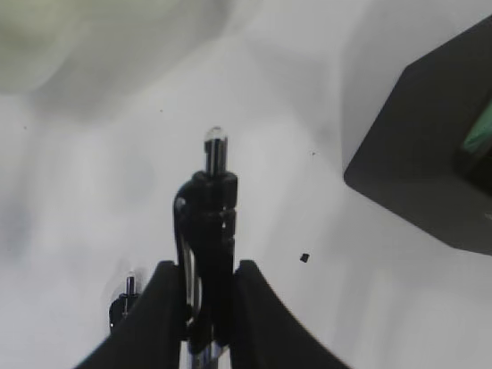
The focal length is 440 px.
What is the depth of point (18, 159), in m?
0.235
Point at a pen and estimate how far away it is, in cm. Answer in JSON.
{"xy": [211, 216], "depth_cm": 10.0}
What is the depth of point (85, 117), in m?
0.236
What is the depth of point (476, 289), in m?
0.236
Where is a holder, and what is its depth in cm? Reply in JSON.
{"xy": [429, 155], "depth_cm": 15.2}
